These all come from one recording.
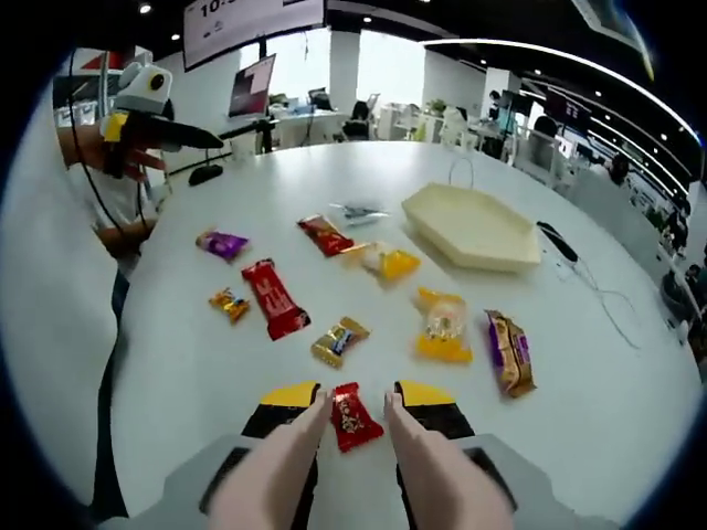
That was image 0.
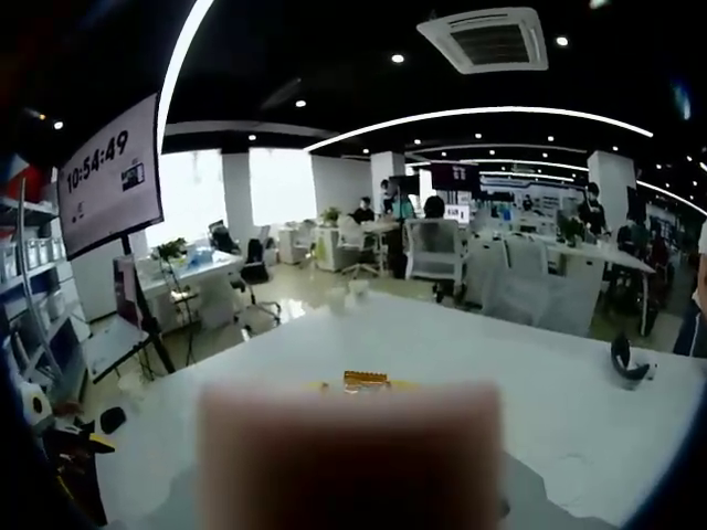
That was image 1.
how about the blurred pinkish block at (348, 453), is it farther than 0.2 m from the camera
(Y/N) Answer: Y.
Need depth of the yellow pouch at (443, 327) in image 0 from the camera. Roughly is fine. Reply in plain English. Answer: The camera is 0.17 m from the yellow pouch at (443, 327) in image 0.
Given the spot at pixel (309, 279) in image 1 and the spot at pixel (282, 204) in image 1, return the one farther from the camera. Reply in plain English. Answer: The spot at pixel (282, 204) in image 1 sits farther back.
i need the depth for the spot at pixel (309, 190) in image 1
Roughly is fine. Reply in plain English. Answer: The camera is 5.43 m from the spot at pixel (309, 190) in image 1.
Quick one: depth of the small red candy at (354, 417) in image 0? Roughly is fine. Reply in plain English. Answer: 0.13 m.
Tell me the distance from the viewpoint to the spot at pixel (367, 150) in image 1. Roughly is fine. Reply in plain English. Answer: Looks like 5.66 m.
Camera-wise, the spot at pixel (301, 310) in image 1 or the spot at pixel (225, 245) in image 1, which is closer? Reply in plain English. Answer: Looks like the spot at pixel (301, 310) in image 1.
